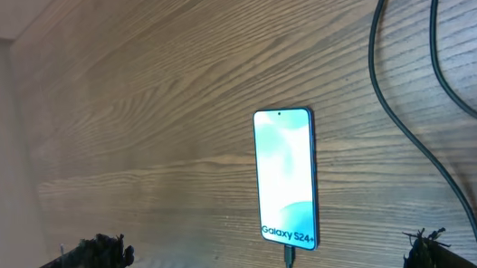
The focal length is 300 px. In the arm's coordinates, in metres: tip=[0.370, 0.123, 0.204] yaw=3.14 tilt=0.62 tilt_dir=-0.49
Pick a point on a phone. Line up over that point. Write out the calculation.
Phone: at (283, 126)
Going straight down, the gripper lands at: (393, 153)
Offset right in the image ~ -0.114 m
Offset up in the image ~ 0.020 m
Image right, in the arm's axes = (cos(yaw), sin(yaw)) = (cos(3.14), sin(3.14)) = (-1.000, 0.002)
Image up, in the arm's axes = (-sin(yaw), cos(yaw)) = (-0.002, -1.000)
Move = offset right * image right + offset up * image up = -0.114 * (-1.000, 0.002) + 0.020 * (-0.002, -1.000) = (0.114, -0.020) m
New position = tip + move = (0.370, 0.123) + (0.114, -0.020) = (0.484, 0.103) m
Length of the move = sqrt(0.114**2 + (-0.020)**2) = 0.116 m
Lined up already (within 0.02 m)? 0.116 >= 0.02, so no
